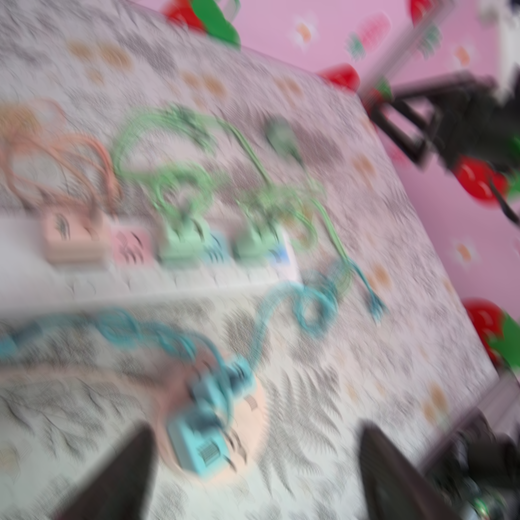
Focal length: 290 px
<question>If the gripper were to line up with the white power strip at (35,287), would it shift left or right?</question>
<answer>left</answer>
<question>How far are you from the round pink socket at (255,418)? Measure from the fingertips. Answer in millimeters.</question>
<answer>197</answer>
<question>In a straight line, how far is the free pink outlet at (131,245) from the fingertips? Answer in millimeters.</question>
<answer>228</answer>
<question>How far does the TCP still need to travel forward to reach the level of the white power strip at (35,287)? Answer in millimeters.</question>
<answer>136</answer>
